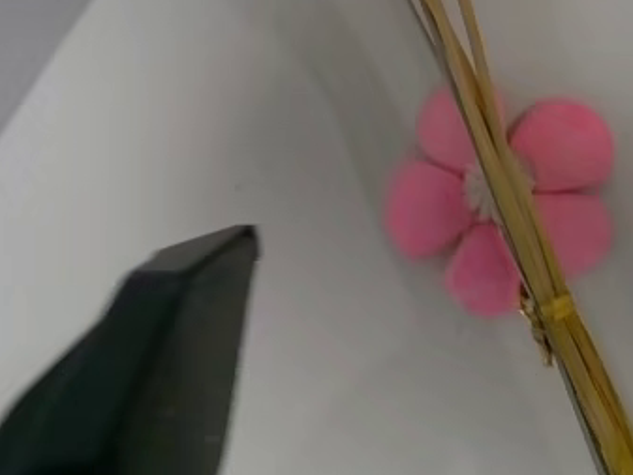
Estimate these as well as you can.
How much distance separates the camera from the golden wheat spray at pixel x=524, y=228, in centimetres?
Approximately 14.4 cm.
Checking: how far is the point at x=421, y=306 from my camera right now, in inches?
Approximately 6.4 in.
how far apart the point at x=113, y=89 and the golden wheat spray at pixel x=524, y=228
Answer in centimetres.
Approximately 10.8 cm.
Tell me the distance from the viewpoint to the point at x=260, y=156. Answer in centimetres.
Approximately 17.5 cm.
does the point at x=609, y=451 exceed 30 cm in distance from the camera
No.
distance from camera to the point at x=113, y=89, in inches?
Approximately 7.5 in.
